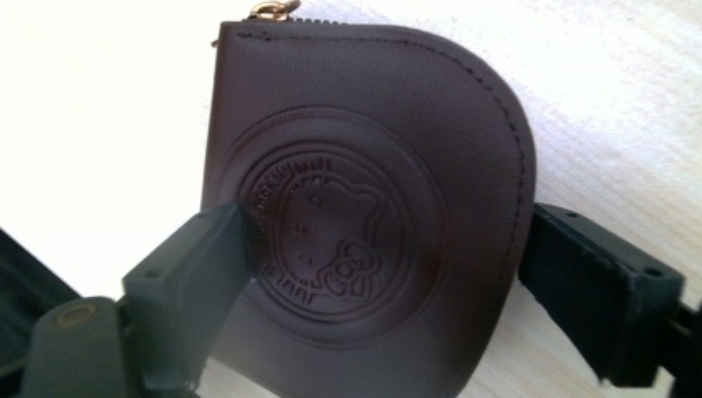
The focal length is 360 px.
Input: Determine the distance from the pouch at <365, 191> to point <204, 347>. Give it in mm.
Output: 47
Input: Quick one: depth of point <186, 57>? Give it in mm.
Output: 121
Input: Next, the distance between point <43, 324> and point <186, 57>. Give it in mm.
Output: 92
